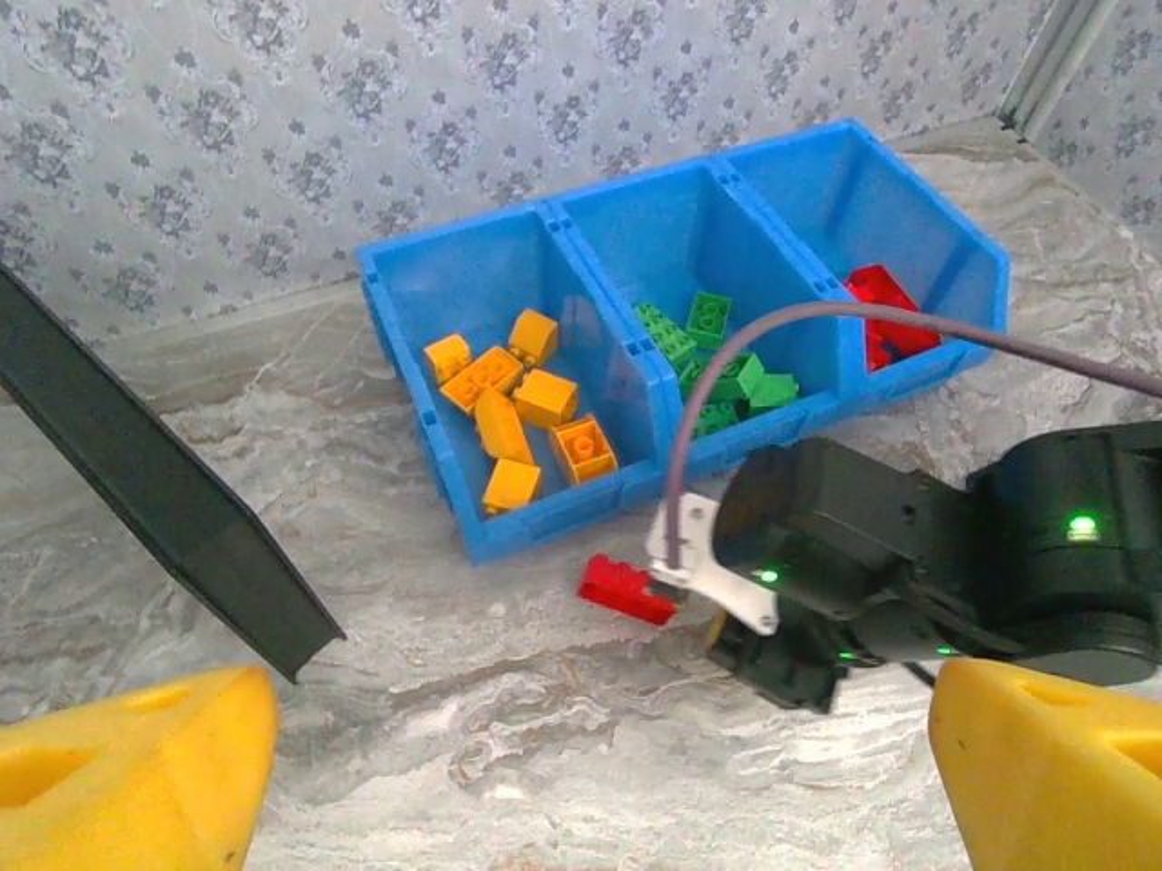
Prompt: Compared with the yellow brick at pixel (547, 398), is the blue bin at pixel (465, 276) the object that calls for a narrower grip from the robot hand?
A: no
B: yes
Response: A

Prompt: Which should you avoid if you want the smaller object, the blue bin at pixel (465, 276) or the yellow brick at pixel (547, 398)?
A: the yellow brick
B: the blue bin
Response: B

Prompt: If you were moving the blue container at pixel (765, 225) instead, would you move it left or right, as the camera sees it, to put it dead centre?
A: right
B: left
Response: B

